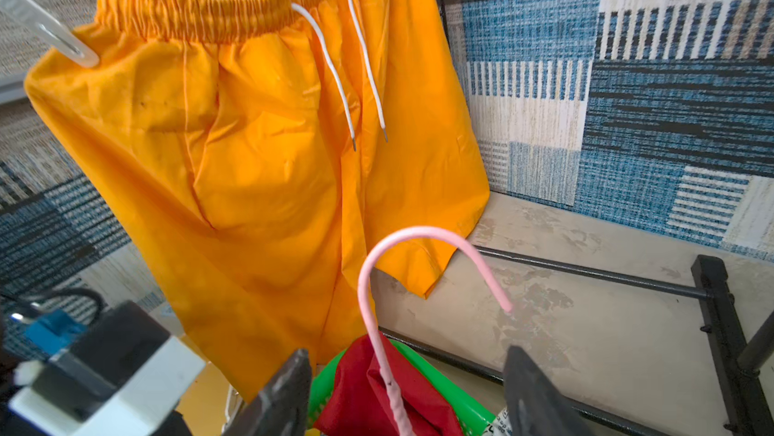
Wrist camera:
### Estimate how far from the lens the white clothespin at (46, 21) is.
Roughly 21.1 cm from the viewpoint.

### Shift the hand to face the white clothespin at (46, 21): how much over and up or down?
Correction is 24.8 cm left and 9.1 cm up.

